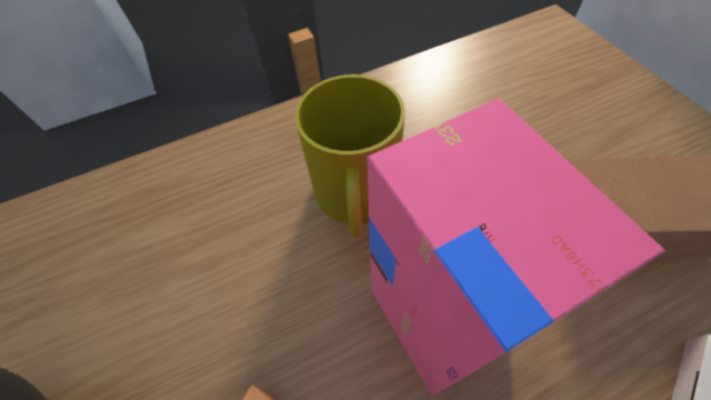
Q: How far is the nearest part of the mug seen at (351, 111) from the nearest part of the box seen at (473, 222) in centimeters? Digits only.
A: 3.0
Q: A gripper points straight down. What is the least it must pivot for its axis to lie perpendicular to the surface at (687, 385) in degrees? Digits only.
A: 90
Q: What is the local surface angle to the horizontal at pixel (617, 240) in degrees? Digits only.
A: 0
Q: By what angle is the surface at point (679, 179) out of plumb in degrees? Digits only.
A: 90
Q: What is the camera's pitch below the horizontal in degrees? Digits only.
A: 58
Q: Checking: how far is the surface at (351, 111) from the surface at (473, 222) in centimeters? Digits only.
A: 22.4
